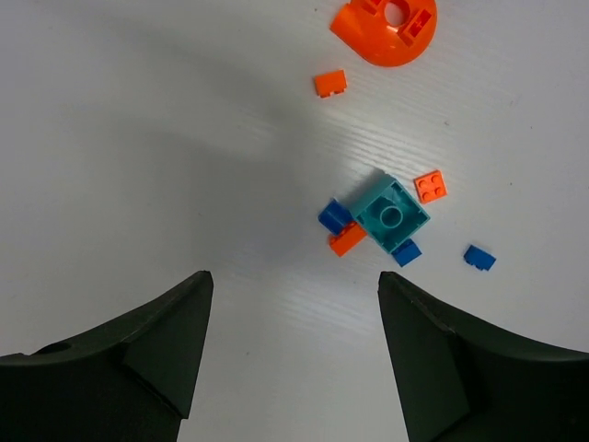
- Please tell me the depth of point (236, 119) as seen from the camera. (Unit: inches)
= 8.1
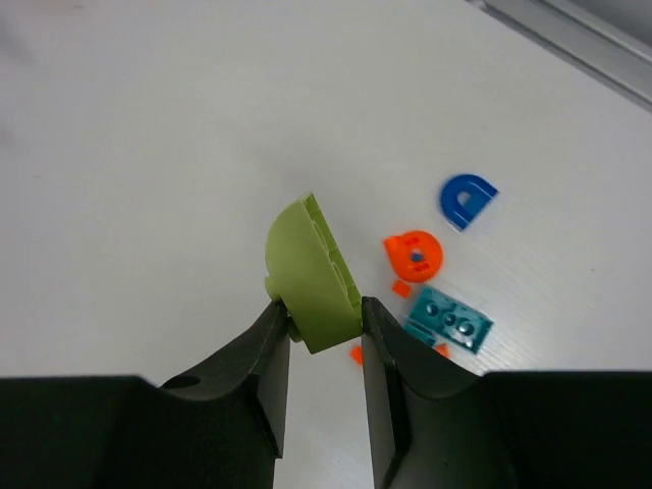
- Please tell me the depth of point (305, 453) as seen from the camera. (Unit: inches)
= 14.4
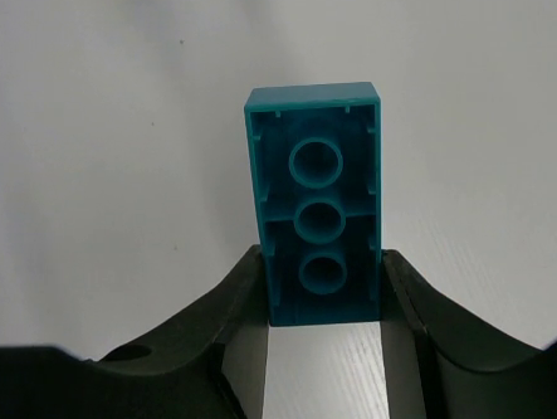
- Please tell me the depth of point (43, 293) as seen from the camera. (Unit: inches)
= 15.5
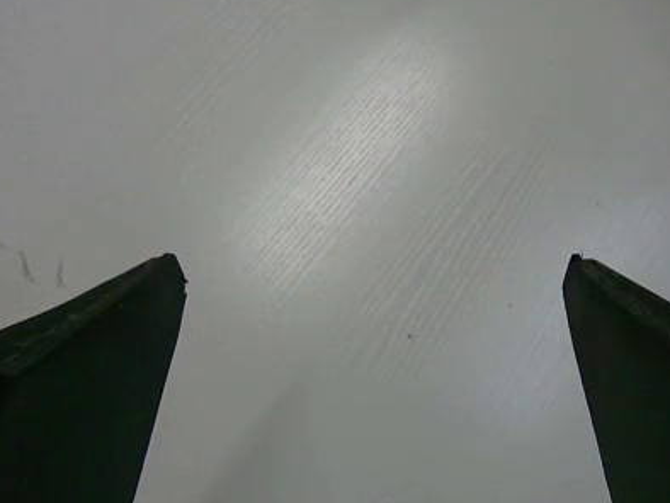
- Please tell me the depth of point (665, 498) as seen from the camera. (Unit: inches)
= 3.8
